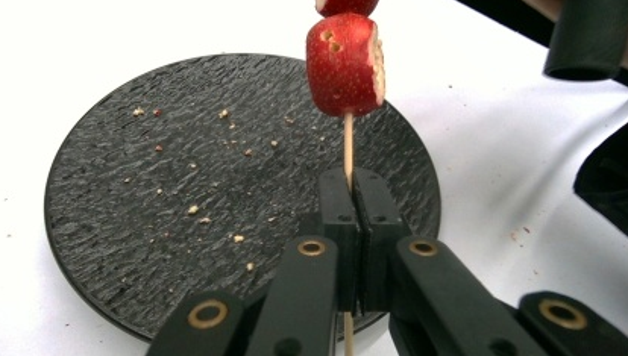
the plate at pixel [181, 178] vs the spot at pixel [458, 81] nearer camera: The plate at pixel [181, 178]
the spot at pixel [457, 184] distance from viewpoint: 0.23 meters
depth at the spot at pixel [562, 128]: 0.29 meters
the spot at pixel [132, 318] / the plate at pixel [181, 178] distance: 0.08 meters
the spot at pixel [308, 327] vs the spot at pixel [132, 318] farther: The spot at pixel [132, 318]
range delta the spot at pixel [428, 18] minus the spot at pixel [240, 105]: 0.17 meters
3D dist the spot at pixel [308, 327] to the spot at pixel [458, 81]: 0.32 meters
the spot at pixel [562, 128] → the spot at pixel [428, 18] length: 0.20 meters
